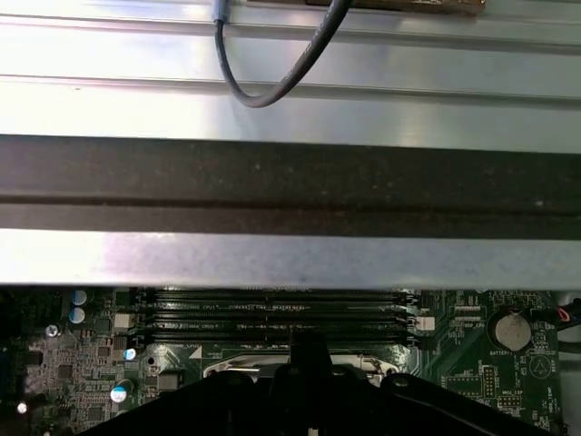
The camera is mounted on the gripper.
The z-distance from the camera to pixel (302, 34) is 0.239 meters.
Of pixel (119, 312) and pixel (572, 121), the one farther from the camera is pixel (572, 121).
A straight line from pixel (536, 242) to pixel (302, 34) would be 0.232 meters long.
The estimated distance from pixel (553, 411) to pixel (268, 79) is 0.257 meters.
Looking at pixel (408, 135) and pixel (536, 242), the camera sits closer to pixel (536, 242).
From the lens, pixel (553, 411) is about 0.197 meters away.
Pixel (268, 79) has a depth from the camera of 0.235 meters.
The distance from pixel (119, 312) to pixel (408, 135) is 0.202 meters.
